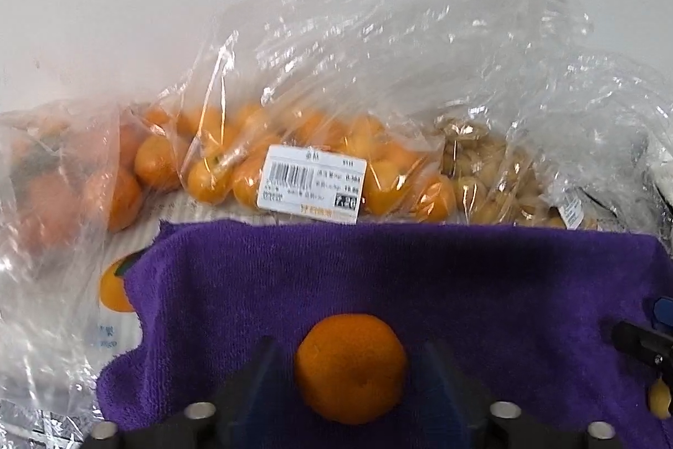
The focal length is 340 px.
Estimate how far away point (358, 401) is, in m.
0.104
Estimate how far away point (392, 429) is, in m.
0.126
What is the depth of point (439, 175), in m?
0.203
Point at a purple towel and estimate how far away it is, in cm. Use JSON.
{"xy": [414, 273], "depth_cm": 15.7}
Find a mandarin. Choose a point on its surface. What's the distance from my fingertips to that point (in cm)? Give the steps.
Where the fingertips would meet: at (350, 344), depth ≈ 13.1 cm
Mandarin: at (351, 375), depth ≈ 10.4 cm
Forward = object depth - fingertip depth = 10.4 - 13.1 = -2.7 cm
Right of the fingertips ≈ 0.0 cm
Down from the fingertips ≈ 0.3 cm
Straight-line distance = √(forward² + right² + down²) = √((-2.7)² + 0.0² + 0.3²) = 2.7 cm
